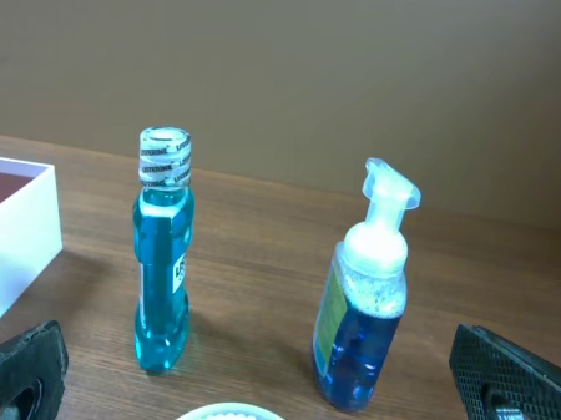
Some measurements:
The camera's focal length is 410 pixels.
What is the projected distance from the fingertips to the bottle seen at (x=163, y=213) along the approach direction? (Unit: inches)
Roughly 5.6 in
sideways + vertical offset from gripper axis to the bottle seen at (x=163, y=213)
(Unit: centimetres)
Left 6.4 cm and down 4.0 cm
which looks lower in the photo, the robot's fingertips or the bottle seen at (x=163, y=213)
The robot's fingertips
